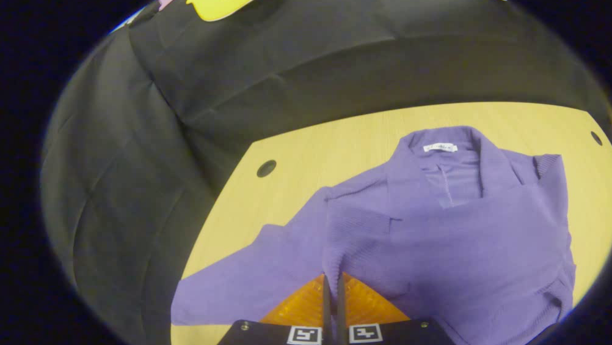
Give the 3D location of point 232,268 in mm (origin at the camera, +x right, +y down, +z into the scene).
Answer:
(-122, 166, 260)

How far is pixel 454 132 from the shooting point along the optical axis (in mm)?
242

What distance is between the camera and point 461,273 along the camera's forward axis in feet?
0.370

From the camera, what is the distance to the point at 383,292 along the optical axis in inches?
5.54

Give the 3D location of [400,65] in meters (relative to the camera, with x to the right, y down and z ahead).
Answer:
(0.181, -0.254, 0.311)

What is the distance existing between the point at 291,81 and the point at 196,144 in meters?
0.524

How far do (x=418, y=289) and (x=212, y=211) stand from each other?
48.8 cm

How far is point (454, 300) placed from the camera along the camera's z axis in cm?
9.6

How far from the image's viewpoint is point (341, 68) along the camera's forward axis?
0.366m

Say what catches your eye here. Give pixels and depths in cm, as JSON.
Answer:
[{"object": "light wooden bench", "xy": [344, 147], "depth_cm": 39.0}]

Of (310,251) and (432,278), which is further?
(310,251)

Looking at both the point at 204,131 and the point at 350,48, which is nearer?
the point at 350,48

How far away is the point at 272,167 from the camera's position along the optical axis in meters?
0.469

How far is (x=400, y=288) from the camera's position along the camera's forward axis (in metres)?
0.137

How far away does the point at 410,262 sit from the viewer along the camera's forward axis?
15.4 centimetres

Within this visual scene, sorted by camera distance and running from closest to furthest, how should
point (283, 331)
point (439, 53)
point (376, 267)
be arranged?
point (283, 331) → point (376, 267) → point (439, 53)

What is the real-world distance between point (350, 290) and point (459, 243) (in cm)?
12.9

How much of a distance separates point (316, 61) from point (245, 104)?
0.251 m
